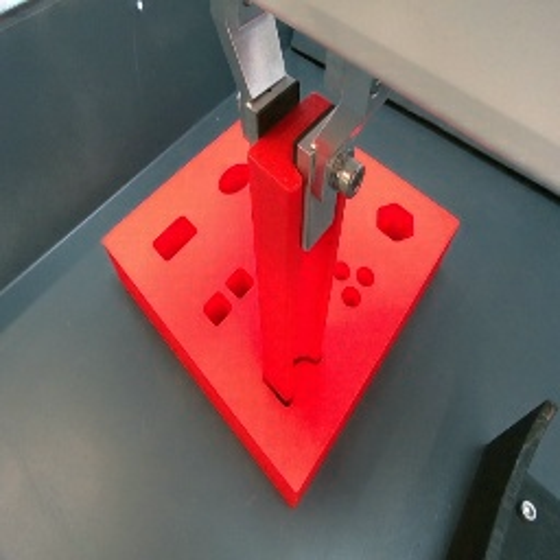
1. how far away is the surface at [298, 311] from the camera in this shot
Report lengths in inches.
around 7.2 inches
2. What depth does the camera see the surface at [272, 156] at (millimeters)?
around 125 millimeters
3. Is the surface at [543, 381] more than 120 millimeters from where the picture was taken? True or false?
true
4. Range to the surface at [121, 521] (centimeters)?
around 24.4 centimeters
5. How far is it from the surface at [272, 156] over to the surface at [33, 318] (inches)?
around 12.0 inches
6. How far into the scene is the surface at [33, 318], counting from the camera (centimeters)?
around 32.0 centimeters
